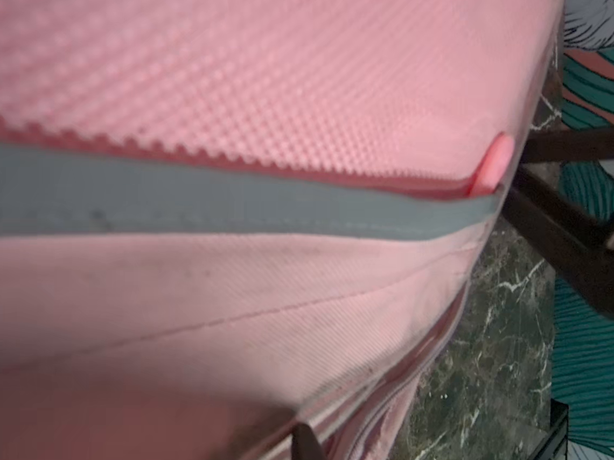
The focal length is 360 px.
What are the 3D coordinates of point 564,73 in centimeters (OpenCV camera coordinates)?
(37.8, -21.9, 61.7)

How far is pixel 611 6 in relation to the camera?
1.901ft

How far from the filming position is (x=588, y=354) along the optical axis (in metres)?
0.615

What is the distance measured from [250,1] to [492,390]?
457 mm

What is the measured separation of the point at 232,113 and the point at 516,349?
0.505 metres

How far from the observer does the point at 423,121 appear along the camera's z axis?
0.078m

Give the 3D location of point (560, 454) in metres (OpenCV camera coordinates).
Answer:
(0.383, 0.325, 0.621)

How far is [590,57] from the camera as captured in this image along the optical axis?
1.957 feet

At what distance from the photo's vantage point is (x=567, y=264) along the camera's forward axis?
0.523 ft

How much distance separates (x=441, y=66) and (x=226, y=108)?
4.8cm

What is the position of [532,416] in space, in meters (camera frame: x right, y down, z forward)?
(0.284, 0.226, 0.514)

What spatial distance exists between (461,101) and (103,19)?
0.078 m

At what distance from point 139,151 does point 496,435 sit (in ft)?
1.628

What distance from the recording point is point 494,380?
16.47 inches

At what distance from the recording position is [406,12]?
0.063 metres

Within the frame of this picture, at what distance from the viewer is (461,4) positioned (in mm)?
73

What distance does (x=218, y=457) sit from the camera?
0.250 feet
